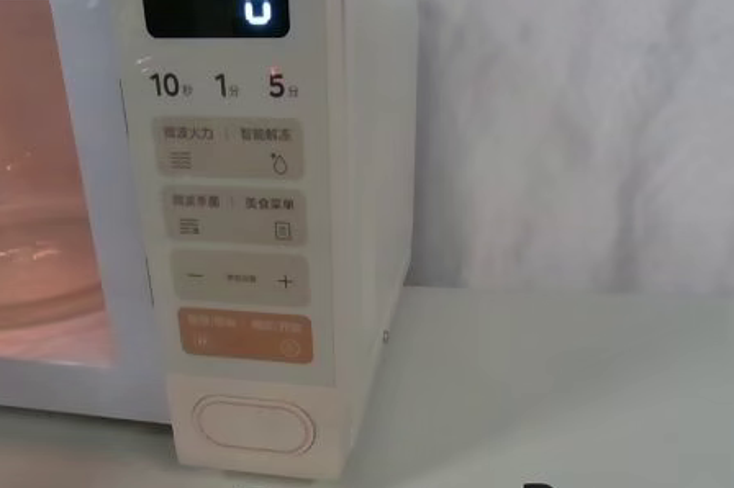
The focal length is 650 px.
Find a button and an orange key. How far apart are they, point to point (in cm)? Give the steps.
Button: pixel (256, 424), depth: about 29.5 cm
Orange key: pixel (244, 336), depth: about 27.5 cm
Offset in the image plane: about 4.2 cm
Depth offset = 29.5 - 27.5 = 2.0 cm
Distance = sqrt(offset in the image plane^2 + depth offset^2) = sqrt(4.2^2 + 2.0^2) = 4.7 cm
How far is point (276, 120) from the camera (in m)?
0.24
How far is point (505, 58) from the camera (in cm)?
53.6
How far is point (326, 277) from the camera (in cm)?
25.9
